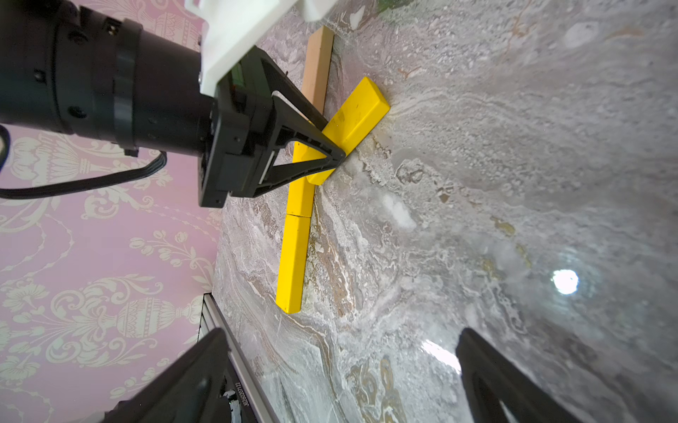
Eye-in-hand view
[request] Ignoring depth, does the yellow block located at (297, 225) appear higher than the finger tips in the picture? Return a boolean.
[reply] True.
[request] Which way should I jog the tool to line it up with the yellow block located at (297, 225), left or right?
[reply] Pretty sure it's left.
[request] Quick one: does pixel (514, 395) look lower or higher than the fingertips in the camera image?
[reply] In the camera image, pixel (514, 395) appears lower than the fingertips.
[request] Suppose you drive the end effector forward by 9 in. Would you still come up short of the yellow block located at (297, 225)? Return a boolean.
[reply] False
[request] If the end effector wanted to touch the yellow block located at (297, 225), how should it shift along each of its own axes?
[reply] Move the gripper 1.7 in left, 1.3 in down and 5.6 in forward.
